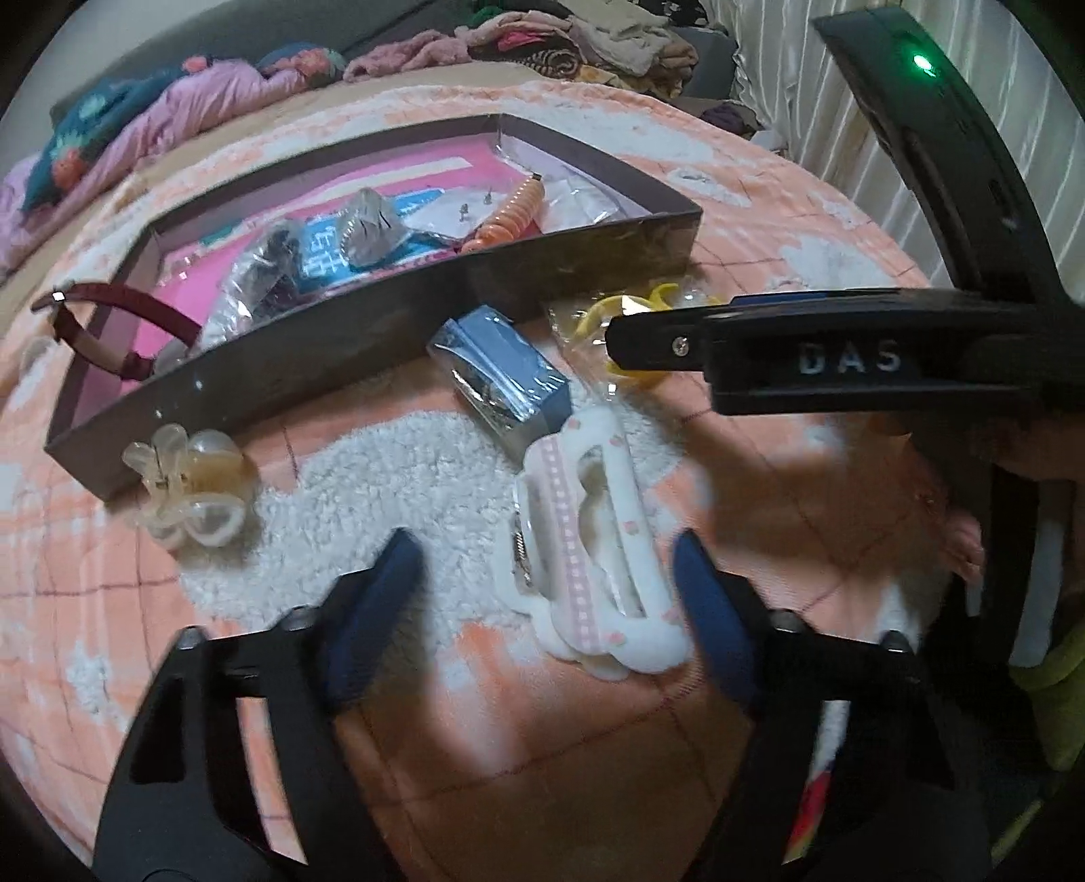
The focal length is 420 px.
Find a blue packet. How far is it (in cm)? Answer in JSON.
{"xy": [505, 379], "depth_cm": 11.9}
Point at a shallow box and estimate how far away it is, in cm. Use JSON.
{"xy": [380, 342], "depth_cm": 13.4}
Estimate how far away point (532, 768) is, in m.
0.080
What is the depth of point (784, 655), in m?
0.061
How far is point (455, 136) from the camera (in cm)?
27.1
